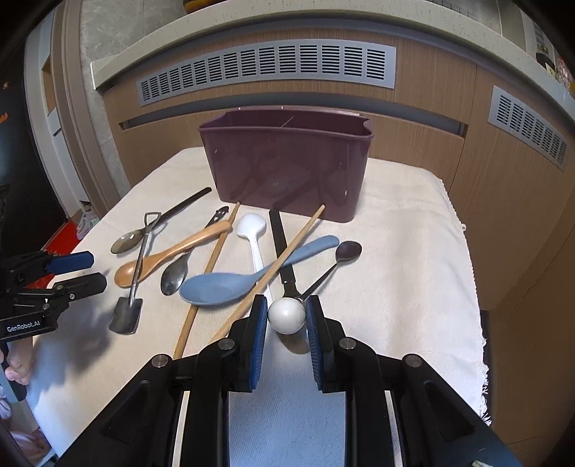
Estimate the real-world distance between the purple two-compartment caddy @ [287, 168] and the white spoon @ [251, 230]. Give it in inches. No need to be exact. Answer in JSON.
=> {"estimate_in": 3}
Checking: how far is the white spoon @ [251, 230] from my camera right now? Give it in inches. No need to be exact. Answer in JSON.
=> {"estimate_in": 9}
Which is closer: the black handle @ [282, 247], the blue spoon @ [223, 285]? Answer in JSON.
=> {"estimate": "blue spoon"}
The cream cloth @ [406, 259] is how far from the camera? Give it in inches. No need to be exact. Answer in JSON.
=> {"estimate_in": 8}
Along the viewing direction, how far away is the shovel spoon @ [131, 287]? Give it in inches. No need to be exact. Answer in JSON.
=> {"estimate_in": 7}
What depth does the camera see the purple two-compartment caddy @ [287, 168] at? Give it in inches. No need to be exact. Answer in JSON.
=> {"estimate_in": 8}
